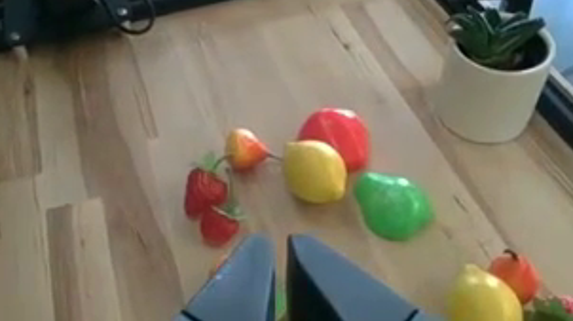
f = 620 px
The camera's distance to the yellow lemon at (315, 169) comes out to 44 cm.
To grasp the yellow lemon at (315, 169), the gripper must open about 5 cm.
From the lens, the red strawberry at (205, 194) is about 45 cm away.
In the real scene, the yellow lemon at (315, 169) and the red strawberry at (205, 194) are separated by 8 cm, point to point.
